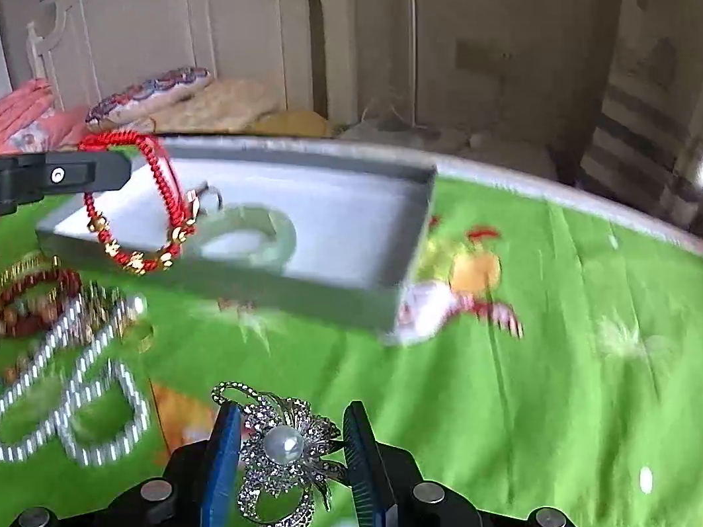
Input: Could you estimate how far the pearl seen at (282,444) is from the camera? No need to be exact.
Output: Around 112 mm.
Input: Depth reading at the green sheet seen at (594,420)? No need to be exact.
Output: I'd estimate 155 mm.
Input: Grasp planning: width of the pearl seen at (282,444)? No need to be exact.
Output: My estimate is 12 mm.
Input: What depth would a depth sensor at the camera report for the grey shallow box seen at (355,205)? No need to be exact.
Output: It's 314 mm away.
